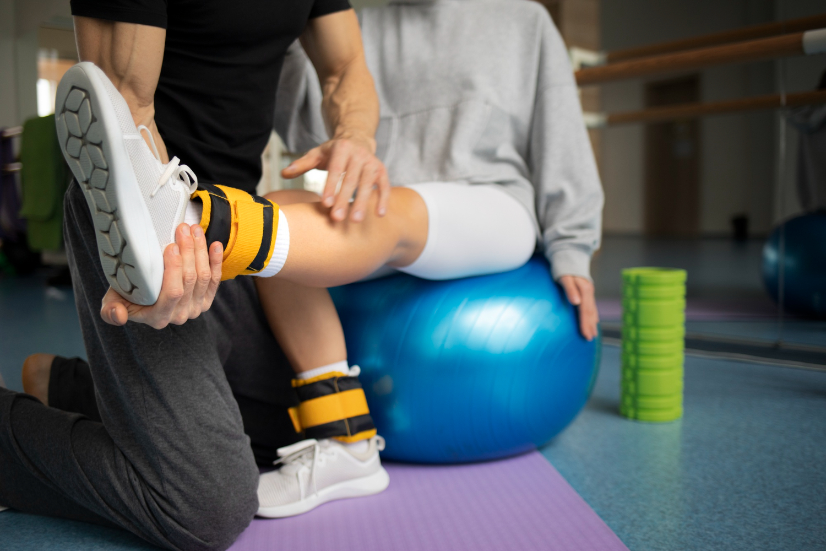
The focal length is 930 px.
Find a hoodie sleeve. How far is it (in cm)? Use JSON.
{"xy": [563, 163], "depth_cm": 175.4}
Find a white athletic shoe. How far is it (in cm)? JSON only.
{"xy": [120, 182], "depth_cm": 111.2}
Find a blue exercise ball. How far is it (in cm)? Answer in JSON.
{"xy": [467, 361], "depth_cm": 158.8}
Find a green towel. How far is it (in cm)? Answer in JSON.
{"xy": [43, 183], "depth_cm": 325.4}
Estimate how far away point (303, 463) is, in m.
1.493
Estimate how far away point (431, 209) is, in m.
1.473
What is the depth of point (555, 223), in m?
1.727
